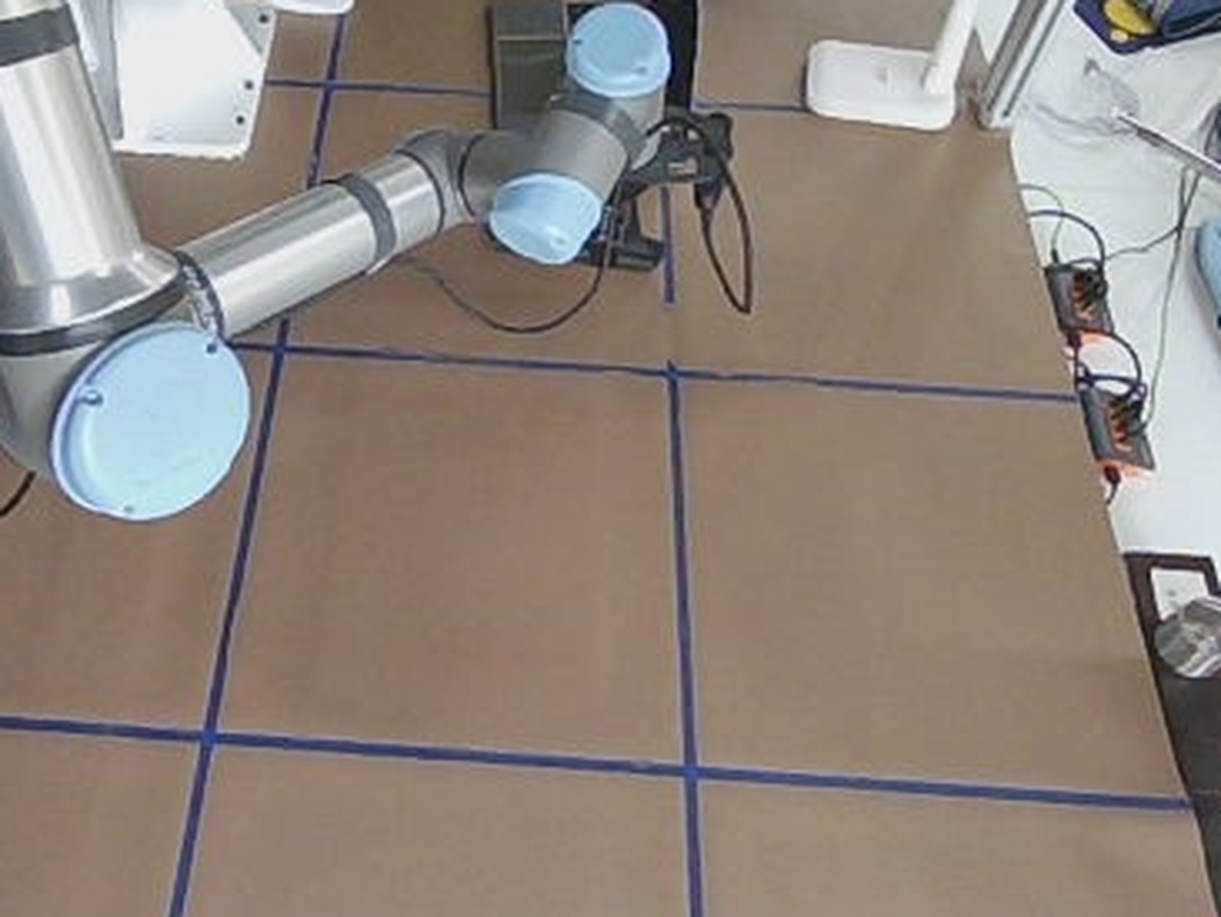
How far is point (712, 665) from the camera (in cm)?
106.1
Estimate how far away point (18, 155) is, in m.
0.642
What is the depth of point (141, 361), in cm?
66.6
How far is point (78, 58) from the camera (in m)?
0.655
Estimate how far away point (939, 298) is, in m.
1.297
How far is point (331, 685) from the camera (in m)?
1.051
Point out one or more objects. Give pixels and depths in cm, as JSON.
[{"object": "grey laptop", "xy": [528, 41], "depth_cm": 150.9}, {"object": "small metal cup", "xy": [1202, 635], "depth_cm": 108.6}, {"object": "metal reacher grabber stick", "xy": [1102, 101], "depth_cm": 162.2}]
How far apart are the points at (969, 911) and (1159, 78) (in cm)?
120.5
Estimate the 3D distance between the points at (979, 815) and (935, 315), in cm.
52.3
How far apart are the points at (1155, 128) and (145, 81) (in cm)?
125.0
